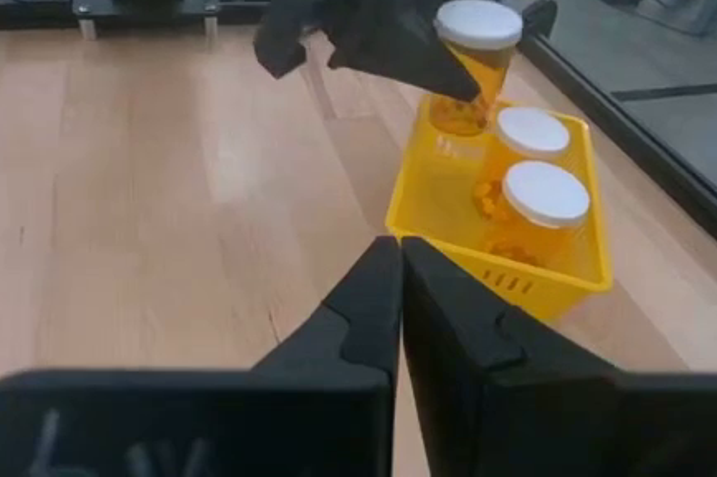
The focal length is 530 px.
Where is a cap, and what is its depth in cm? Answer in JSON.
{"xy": [536, 136], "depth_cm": 31.8}
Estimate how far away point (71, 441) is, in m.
0.03
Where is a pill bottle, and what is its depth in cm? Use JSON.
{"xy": [476, 23], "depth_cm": 28.0}
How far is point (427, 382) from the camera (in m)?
0.08
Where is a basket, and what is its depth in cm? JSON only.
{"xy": [433, 213], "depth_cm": 35.5}
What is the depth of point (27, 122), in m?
0.37
